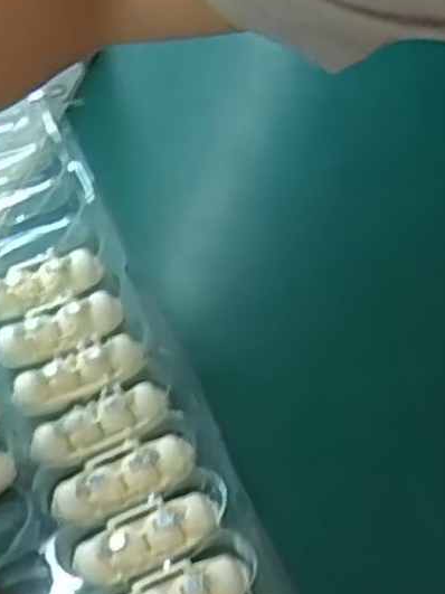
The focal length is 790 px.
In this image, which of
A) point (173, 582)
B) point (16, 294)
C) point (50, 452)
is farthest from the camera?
point (16, 294)

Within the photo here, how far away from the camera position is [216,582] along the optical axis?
32.0 cm

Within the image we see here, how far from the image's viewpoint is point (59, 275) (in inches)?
16.74

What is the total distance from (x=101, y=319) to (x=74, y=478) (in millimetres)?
90

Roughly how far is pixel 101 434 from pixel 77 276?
0.099 meters

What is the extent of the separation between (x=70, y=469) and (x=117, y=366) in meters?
0.056

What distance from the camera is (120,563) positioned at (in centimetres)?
32.7

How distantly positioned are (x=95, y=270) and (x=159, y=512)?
0.148 m

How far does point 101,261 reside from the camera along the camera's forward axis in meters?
0.435

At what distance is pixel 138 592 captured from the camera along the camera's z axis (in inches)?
12.74

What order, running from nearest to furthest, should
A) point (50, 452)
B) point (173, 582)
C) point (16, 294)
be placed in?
point (173, 582), point (50, 452), point (16, 294)

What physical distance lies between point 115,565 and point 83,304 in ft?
0.459

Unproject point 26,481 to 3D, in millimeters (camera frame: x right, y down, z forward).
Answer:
(-89, 84, 359)

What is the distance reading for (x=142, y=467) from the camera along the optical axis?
1.154 feet

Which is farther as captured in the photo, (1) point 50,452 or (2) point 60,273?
(2) point 60,273

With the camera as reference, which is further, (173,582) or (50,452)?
(50,452)

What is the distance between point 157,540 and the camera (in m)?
0.332

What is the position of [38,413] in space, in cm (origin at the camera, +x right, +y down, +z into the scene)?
(-8.8, 5.6, 38.1)

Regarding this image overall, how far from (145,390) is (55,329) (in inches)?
2.48

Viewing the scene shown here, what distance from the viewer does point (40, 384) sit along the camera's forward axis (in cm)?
38.5

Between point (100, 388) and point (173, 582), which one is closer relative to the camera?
point (173, 582)

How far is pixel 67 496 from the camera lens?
0.348 meters

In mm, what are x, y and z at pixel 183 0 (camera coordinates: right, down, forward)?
(-13, -102, 286)
